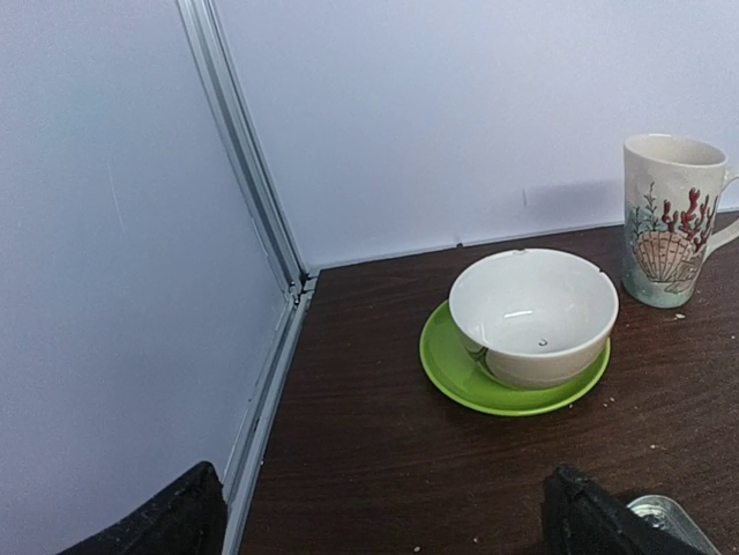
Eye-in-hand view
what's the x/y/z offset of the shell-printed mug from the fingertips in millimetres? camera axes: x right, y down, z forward (215, -135, 126)
